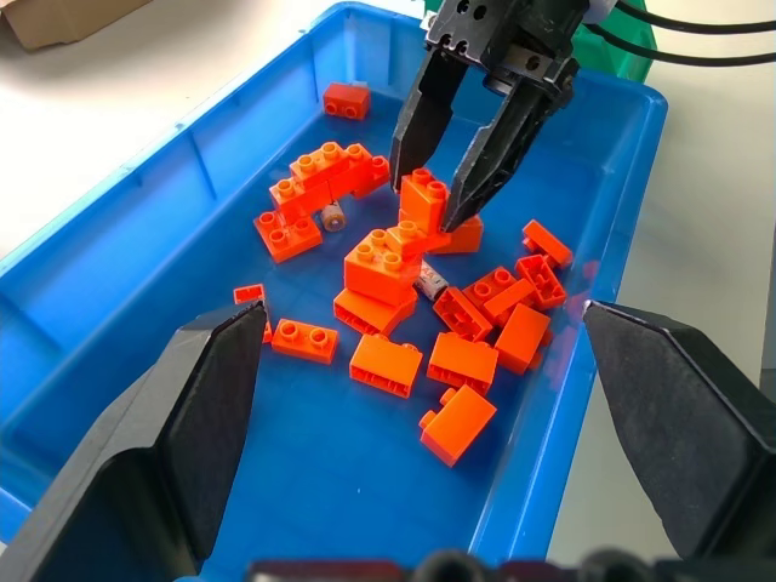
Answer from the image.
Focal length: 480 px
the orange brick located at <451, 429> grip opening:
2 cm
